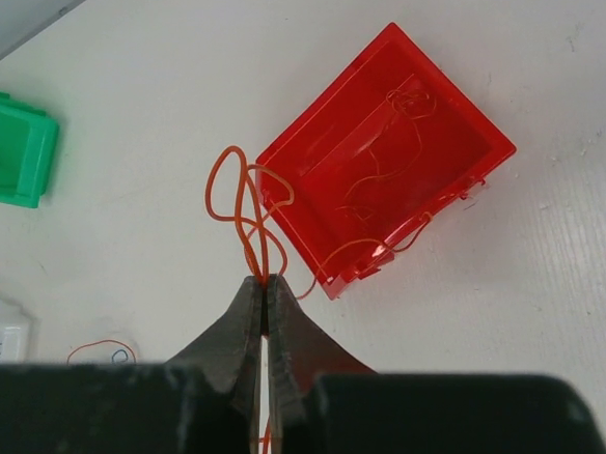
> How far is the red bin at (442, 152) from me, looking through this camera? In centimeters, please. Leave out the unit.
36.4
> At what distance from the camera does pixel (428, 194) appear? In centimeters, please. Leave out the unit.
37.1
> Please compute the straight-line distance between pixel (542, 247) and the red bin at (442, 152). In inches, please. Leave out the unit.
4.0
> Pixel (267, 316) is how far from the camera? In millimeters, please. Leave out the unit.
108
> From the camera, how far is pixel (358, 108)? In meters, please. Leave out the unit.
0.366
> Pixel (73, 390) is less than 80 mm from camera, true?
Yep
